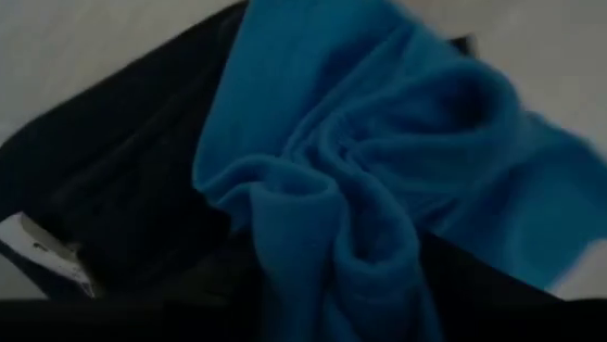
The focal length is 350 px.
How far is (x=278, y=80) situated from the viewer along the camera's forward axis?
122 mm

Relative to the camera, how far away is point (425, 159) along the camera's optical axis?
0.384 ft

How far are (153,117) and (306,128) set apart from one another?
7.2 centimetres

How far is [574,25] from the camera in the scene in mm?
193

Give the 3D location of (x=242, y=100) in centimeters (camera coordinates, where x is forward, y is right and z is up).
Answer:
(12.1, -2.1, 2.4)

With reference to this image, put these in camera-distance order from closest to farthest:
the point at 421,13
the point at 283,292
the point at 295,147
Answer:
the point at 283,292 < the point at 295,147 < the point at 421,13

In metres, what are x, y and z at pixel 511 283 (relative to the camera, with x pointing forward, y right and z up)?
(0.064, 0.038, -0.021)

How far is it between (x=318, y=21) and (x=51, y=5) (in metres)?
0.11

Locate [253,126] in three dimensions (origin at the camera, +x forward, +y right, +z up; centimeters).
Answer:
(12.1, -1.7, 1.5)

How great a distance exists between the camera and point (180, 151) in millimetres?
148

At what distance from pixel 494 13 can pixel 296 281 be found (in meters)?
0.18

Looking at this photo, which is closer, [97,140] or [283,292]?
[283,292]

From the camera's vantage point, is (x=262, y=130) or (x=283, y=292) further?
(x=262, y=130)

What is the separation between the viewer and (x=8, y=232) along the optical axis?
5.48 inches

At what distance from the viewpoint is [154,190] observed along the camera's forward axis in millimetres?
146

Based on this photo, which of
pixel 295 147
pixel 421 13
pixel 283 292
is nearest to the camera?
pixel 283 292

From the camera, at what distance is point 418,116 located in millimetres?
121

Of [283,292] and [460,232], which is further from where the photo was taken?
[460,232]

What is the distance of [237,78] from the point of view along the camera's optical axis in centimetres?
12.2

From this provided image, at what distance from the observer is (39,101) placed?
0.14m

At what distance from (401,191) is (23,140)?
0.493ft

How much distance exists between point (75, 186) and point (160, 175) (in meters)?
0.04

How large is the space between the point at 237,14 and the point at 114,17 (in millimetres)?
50
